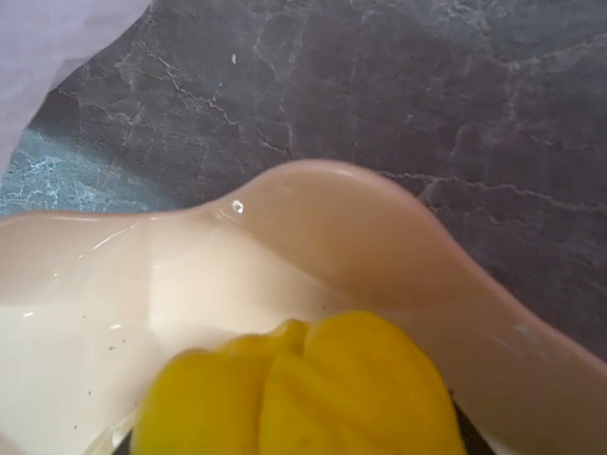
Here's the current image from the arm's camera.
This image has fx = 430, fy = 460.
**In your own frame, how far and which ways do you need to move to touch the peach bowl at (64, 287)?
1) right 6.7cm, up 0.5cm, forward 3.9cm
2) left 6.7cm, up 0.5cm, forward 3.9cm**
2

